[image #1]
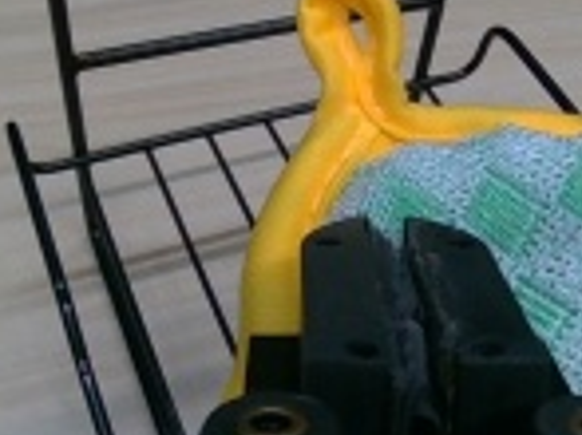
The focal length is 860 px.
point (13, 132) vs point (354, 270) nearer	Point (354, 270)
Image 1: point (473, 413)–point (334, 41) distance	98 millimeters
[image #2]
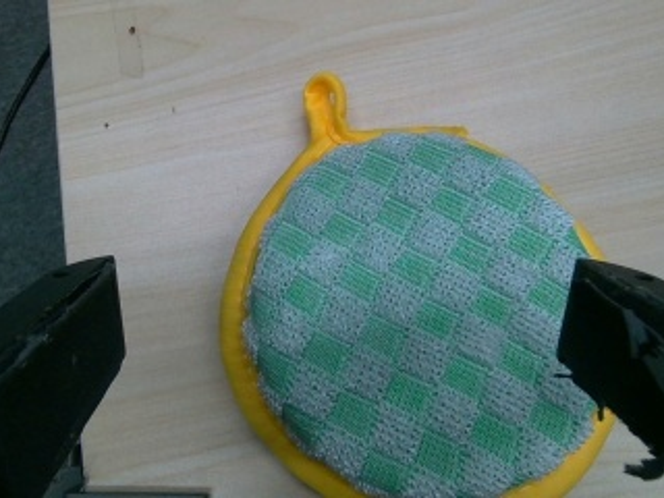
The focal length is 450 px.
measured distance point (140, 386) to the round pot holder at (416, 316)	93 millimeters
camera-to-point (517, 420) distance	122 millimeters
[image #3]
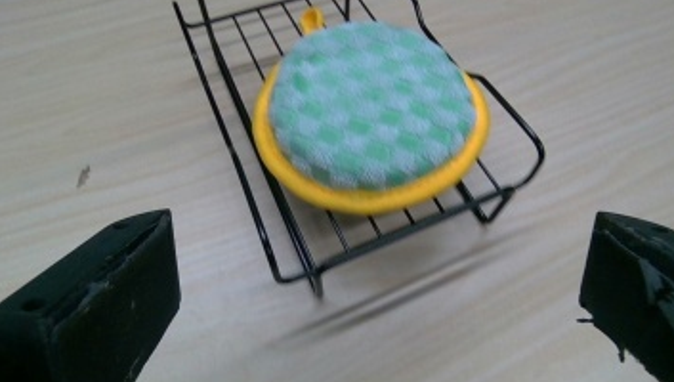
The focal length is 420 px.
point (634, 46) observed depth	325 millimeters
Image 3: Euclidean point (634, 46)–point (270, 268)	328 millimeters
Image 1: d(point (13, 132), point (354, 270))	137 millimeters
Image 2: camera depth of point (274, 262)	129 millimeters
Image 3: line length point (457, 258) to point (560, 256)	60 millimeters
